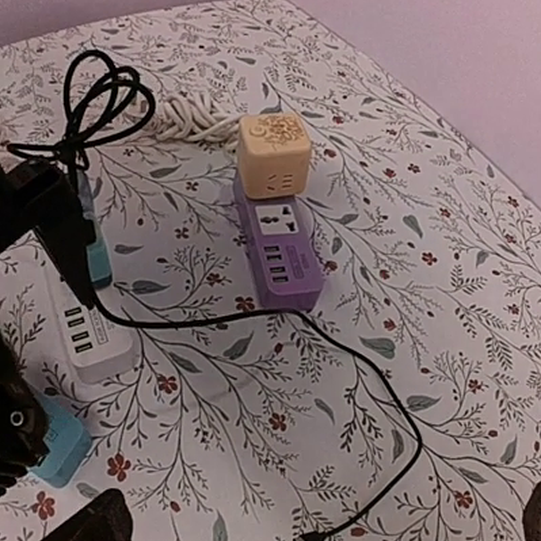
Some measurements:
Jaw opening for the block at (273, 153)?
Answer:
0.061 metres.
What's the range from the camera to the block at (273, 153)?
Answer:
0.371 metres.
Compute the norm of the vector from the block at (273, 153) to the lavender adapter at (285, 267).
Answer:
0.095 metres.
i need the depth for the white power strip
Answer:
0.299 metres.
